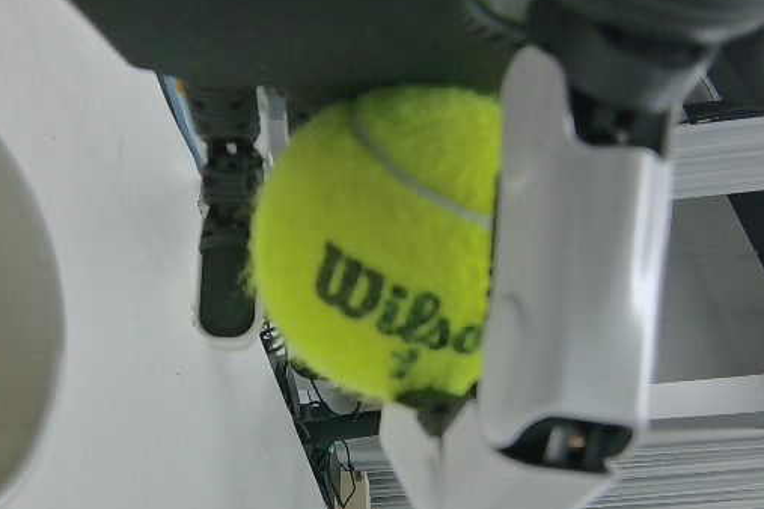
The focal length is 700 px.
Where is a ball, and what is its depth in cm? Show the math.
Location: (382, 241)
Opposite edges: (360, 397), (382, 89)
Size in the image = sqrt((382 - 360)**2 + (397 - 89)**2) = 309 px
Physical size ~ 4.9 cm
Depth = focal length * physical size / size in the image = 700 * 4.9 / 309 = 11.1 cm
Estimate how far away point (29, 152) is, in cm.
35.9
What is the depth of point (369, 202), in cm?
10.5
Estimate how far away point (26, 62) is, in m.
0.364
